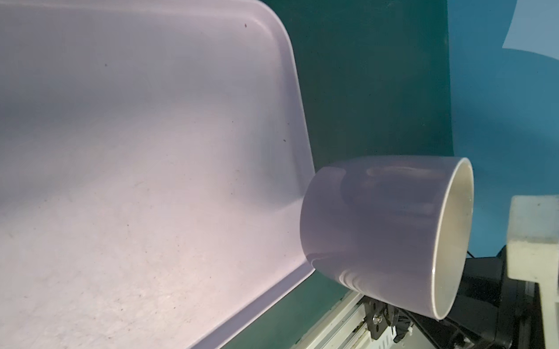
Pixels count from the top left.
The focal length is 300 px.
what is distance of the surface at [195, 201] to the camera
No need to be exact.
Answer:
0.22 meters
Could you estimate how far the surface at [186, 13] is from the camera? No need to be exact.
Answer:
0.22 meters
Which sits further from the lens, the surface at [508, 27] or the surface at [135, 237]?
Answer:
the surface at [508, 27]
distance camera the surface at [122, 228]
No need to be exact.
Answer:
0.19 meters
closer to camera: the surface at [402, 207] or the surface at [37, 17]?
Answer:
the surface at [402, 207]
